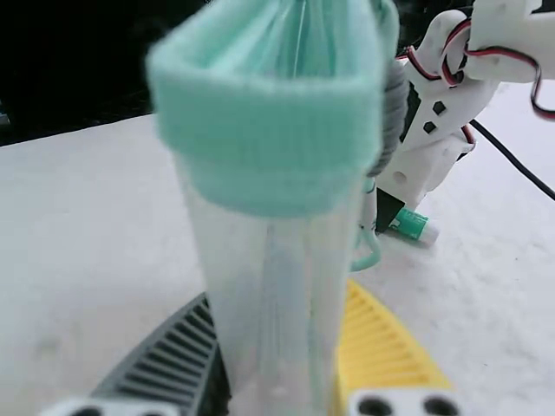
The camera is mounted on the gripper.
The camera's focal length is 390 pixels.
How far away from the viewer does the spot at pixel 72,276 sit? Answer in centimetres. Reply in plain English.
The estimated depth of the spot at pixel 72,276 from the camera is 29.7 cm.
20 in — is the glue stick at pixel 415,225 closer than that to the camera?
yes
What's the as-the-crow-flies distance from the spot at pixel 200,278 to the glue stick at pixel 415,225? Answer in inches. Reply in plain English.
In the real scene, the spot at pixel 200,278 and the glue stick at pixel 415,225 are separated by 6.9 in, point to point.
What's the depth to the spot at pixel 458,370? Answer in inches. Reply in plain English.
The camera is separated from the spot at pixel 458,370 by 9.4 in.
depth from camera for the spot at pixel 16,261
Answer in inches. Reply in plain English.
The camera sees the spot at pixel 16,261 at a depth of 12.2 in.
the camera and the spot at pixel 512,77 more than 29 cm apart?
no
